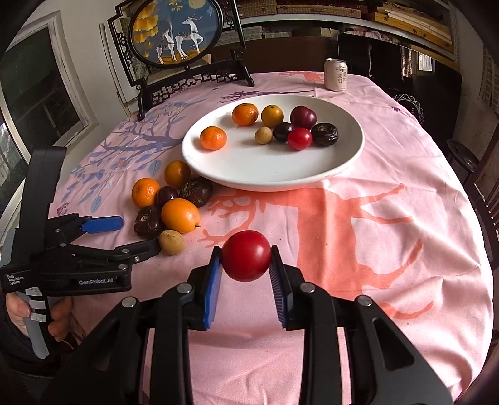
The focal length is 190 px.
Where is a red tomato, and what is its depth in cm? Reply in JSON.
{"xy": [245, 258], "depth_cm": 10.2}
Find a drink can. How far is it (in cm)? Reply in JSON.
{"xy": [335, 68], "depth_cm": 36.0}
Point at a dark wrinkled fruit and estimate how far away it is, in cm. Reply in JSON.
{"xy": [198, 190], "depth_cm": 20.3}
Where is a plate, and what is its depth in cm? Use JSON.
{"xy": [243, 165], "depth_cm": 24.1}
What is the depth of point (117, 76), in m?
0.986
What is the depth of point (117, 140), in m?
0.455
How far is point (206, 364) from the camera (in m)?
0.100
